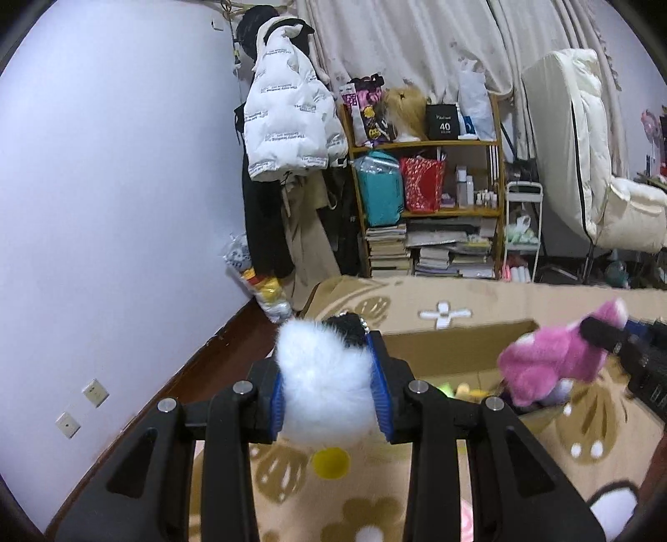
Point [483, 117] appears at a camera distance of 80.7 centimeters.
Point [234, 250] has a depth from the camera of 113.9 centimeters.
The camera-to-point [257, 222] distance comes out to 105.5 centimeters.
